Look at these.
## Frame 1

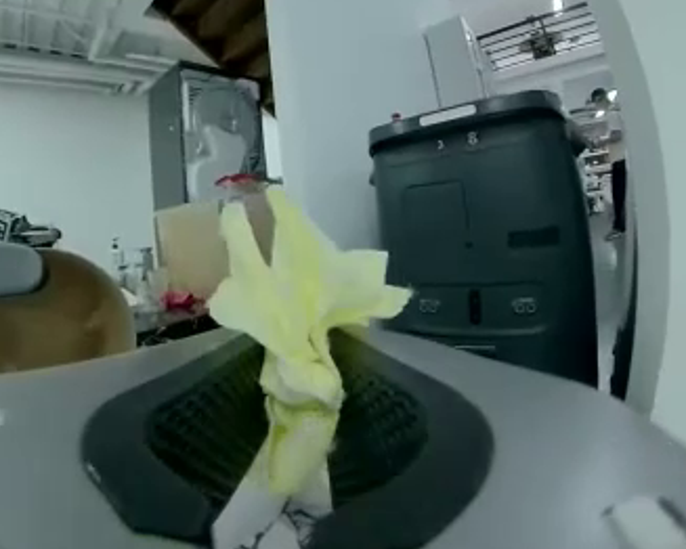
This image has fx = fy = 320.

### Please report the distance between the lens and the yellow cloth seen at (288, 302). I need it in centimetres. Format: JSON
{"value_cm": 10}

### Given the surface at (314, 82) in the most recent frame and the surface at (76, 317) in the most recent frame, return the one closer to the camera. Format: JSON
{"value": "surface at (76, 317) in the most recent frame"}

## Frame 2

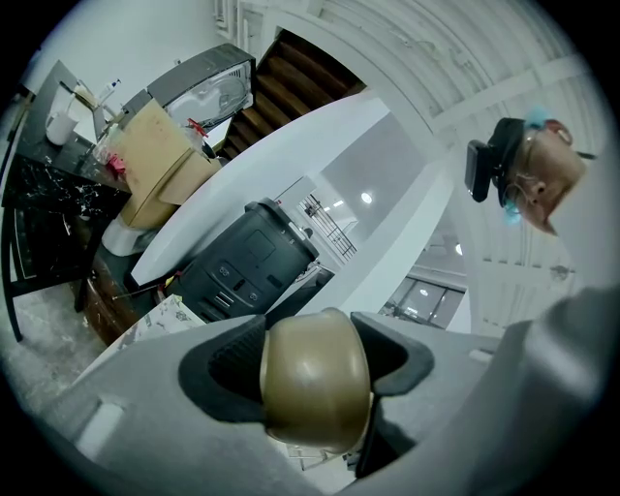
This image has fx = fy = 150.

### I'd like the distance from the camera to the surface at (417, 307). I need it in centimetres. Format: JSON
{"value_cm": 500}

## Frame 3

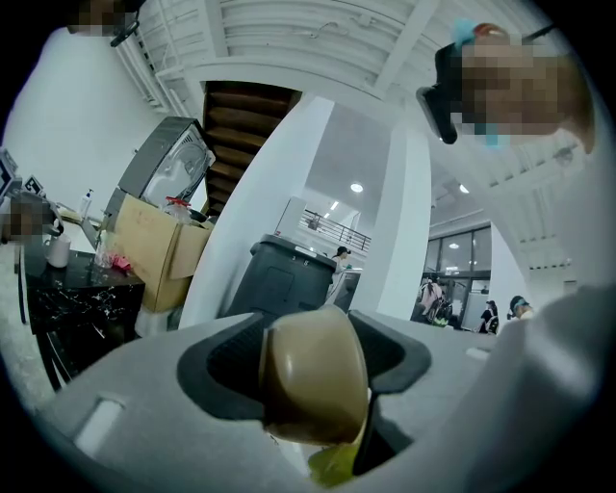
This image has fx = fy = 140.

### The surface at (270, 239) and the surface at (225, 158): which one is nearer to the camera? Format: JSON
{"value": "surface at (270, 239)"}

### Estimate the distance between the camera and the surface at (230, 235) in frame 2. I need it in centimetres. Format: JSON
{"value_cm": 78}

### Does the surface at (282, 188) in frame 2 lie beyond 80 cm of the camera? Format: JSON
{"value": true}

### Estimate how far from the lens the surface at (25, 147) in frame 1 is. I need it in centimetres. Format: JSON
{"value_cm": 195}

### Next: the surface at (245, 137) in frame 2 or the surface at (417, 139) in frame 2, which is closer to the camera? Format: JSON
{"value": "surface at (417, 139) in frame 2"}

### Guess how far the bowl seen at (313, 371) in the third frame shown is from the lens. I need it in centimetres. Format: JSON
{"value_cm": 7}

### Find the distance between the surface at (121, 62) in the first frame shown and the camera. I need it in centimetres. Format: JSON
{"value_cm": 199}

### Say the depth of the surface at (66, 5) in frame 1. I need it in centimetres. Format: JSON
{"value_cm": 127}

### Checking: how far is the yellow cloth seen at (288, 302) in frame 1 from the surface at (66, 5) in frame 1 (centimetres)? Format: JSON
{"value_cm": 312}

